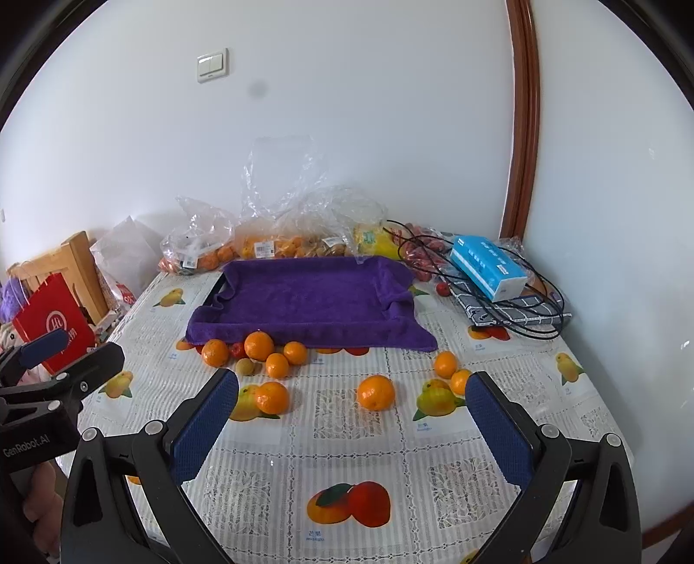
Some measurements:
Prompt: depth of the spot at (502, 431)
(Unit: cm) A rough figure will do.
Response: 7 cm

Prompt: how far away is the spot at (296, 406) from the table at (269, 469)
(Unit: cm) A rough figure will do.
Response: 9 cm

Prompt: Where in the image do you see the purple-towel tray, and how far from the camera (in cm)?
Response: (312, 295), 49 cm

